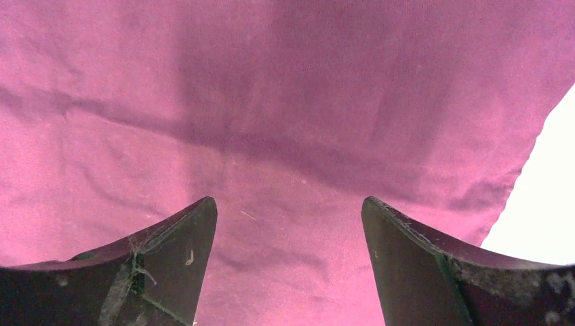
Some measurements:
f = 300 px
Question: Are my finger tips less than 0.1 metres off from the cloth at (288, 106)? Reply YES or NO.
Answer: YES

